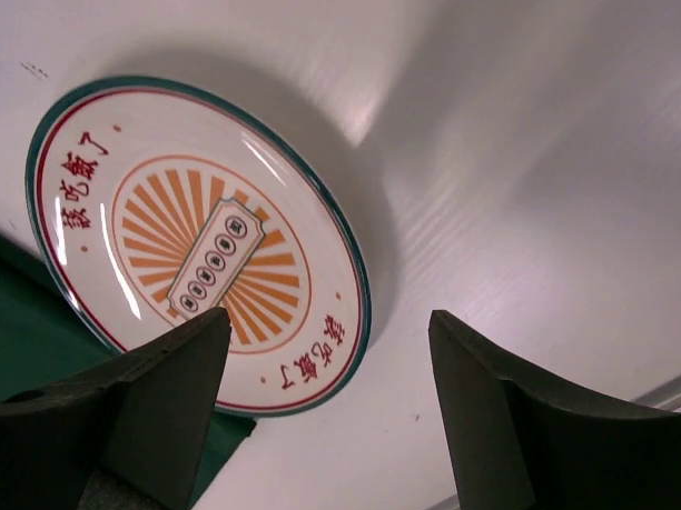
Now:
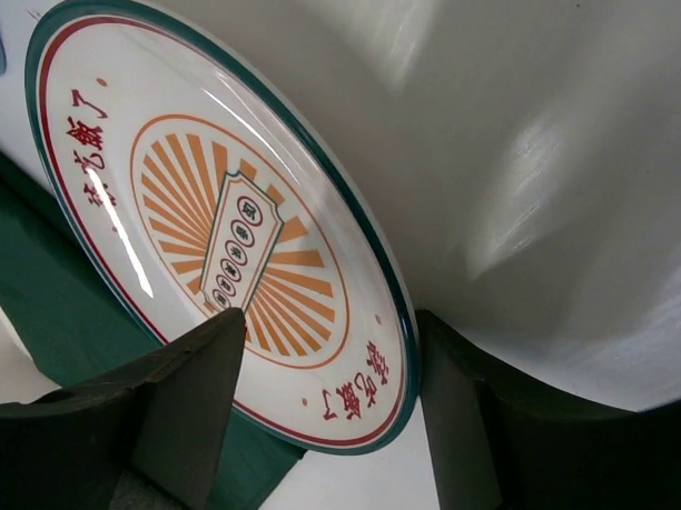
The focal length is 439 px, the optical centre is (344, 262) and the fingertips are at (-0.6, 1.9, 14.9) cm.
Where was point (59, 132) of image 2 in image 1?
[53, 164]
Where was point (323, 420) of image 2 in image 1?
[281, 390]
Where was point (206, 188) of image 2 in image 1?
[197, 211]
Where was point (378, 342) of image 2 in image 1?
[336, 314]
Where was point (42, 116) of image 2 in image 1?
[44, 151]
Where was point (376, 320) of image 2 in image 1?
[336, 297]
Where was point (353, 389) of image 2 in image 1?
[310, 357]
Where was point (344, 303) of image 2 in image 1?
[308, 290]
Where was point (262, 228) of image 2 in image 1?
[244, 239]
